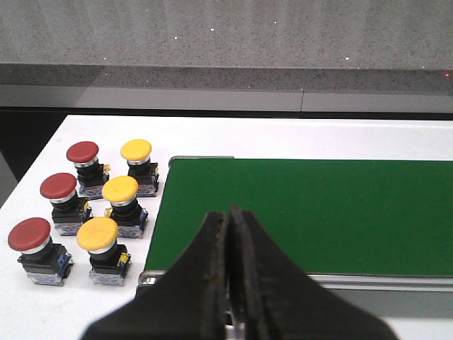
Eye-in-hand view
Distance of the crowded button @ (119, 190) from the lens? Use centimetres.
Around 37.9 cm
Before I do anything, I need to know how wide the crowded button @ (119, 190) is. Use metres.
Around 0.037 m
